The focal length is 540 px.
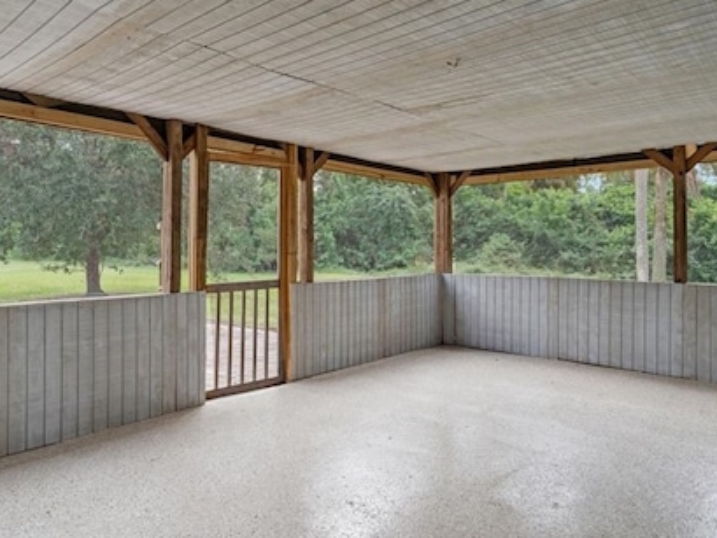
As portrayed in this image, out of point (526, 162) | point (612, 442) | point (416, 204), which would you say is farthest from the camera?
point (416, 204)

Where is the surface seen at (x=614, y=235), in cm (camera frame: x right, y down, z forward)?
(474, -63, 1047)

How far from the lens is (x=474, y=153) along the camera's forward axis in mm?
6024

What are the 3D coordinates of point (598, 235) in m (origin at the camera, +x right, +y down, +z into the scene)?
(4.43, -0.63, 10.43)

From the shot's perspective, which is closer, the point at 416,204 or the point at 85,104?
the point at 85,104

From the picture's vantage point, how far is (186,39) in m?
2.65

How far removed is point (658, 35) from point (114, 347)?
3.93 meters

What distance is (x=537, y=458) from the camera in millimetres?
3622

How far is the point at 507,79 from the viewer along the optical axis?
11.2 feet

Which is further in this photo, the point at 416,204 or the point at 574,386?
the point at 416,204

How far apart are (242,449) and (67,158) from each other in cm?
251

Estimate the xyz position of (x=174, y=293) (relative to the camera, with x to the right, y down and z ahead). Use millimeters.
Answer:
(-1531, 202, 4367)

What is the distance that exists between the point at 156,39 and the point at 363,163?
3920mm

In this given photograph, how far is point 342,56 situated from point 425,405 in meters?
3.04

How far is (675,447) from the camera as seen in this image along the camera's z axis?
12.7ft

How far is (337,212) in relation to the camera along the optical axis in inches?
261

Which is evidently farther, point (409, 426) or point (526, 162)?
point (526, 162)

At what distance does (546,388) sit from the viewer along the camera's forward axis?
542cm

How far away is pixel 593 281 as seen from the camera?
6.49m

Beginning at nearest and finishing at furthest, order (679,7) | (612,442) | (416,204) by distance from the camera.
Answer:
(679,7) < (612,442) < (416,204)

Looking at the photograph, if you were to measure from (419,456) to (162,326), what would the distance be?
2226 millimetres

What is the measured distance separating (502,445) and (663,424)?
4.75 feet

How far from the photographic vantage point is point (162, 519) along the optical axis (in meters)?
2.63
